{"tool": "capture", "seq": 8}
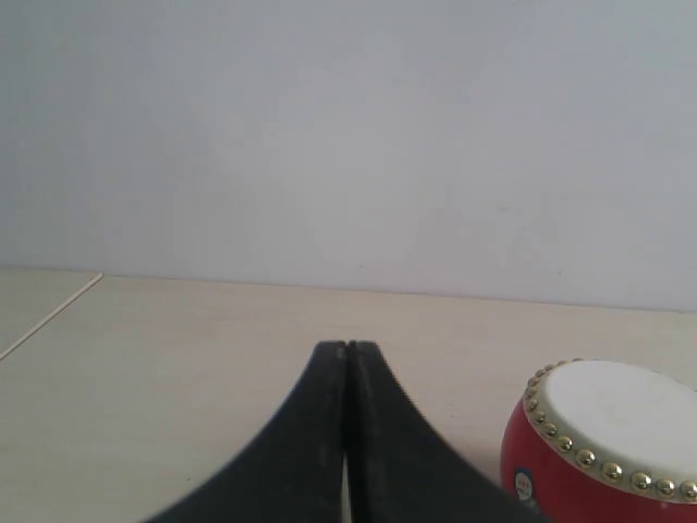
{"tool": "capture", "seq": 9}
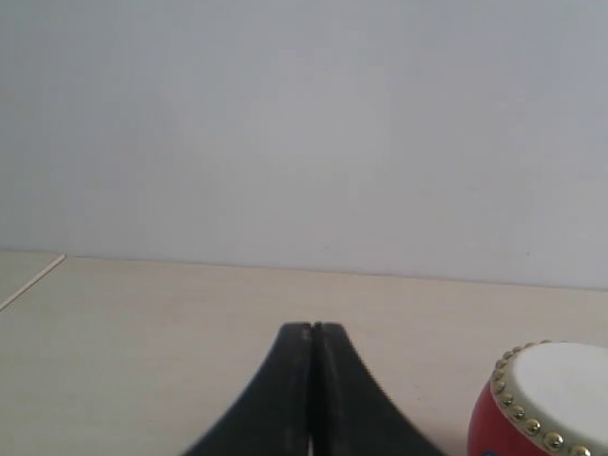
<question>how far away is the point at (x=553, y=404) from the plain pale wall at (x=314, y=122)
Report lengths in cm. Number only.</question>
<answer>38.7</answer>
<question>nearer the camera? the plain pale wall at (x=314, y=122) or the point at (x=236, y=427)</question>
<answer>point at (x=236, y=427)</answer>
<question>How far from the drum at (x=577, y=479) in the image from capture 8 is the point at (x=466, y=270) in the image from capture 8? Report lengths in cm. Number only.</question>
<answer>37.9</answer>
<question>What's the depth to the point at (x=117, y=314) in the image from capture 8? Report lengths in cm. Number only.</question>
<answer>62.0</answer>
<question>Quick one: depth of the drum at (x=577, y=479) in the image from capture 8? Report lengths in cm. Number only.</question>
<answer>29.5</answer>
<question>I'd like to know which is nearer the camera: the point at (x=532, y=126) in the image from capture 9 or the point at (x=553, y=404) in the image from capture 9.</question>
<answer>point at (x=553, y=404) in the image from capture 9</answer>
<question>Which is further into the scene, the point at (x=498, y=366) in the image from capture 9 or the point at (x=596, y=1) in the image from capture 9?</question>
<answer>point at (x=596, y=1) in the image from capture 9</answer>
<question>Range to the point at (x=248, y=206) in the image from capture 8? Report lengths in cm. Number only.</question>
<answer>65.1</answer>
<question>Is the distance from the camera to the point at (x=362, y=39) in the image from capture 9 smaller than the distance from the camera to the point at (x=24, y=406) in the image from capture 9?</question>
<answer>No.</answer>
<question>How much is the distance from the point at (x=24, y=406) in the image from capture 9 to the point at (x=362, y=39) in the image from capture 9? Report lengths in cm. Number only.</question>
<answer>46.0</answer>
